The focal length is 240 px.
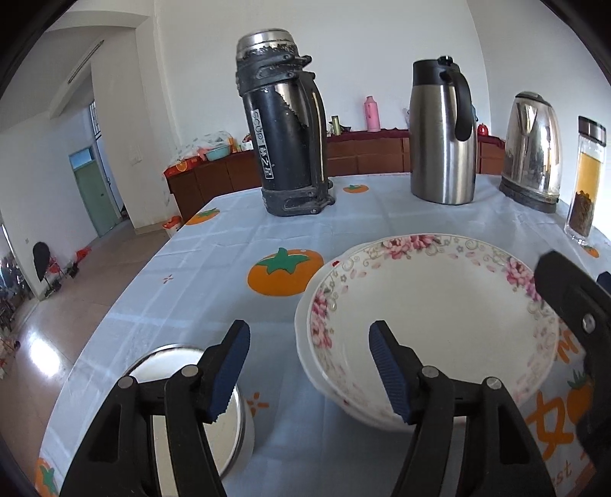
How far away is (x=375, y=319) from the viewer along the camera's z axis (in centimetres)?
17.4

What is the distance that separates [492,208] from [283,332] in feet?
1.297

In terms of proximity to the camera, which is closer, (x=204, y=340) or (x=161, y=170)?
(x=204, y=340)

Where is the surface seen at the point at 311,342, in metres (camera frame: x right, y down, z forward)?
(0.002, 0.044, 0.126)

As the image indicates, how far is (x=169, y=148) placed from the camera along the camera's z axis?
226.7 cm

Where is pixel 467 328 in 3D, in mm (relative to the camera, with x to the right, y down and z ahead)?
(124, 50, 147)

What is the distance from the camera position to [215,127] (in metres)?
2.145

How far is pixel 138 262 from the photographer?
89.76 inches

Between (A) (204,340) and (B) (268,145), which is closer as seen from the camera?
(A) (204,340)

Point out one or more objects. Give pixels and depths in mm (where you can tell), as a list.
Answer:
- tablecloth (228,252): 322 mm
- electric kettle (533,152)
- black thermos (285,126): 307 mm
- steel carafe (443,133): 283 mm
- small steel bowl (219,439): 117 mm
- glass tea bottle (586,179)

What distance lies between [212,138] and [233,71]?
78.7 cm

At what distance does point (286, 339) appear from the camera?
0.608 ft

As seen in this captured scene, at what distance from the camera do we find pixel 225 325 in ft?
0.683

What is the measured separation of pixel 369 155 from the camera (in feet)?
5.870

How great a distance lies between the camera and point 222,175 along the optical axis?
2039mm

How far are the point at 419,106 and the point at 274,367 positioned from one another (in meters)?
0.416

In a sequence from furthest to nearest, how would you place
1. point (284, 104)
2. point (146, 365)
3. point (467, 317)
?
point (284, 104) → point (467, 317) → point (146, 365)

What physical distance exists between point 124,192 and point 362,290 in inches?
159.53
